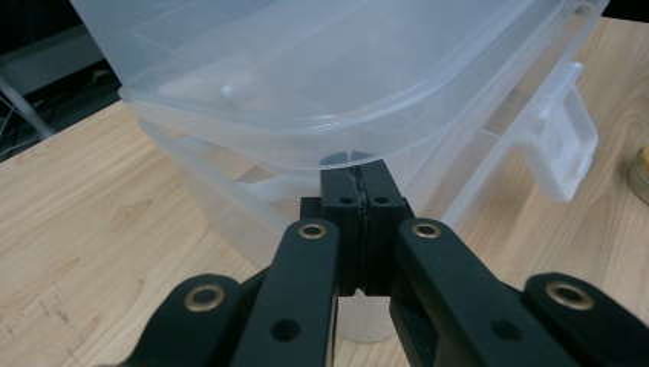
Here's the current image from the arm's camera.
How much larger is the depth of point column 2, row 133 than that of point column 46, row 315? around 125.0 centimetres
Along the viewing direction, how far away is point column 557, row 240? around 22.6 centimetres
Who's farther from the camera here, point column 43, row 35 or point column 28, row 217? point column 43, row 35
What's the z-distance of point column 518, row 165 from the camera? around 27.5 centimetres
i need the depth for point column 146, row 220 around 26.8 centimetres
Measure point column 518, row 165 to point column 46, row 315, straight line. around 36.5 centimetres
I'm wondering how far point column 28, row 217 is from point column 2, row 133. around 169.5 centimetres
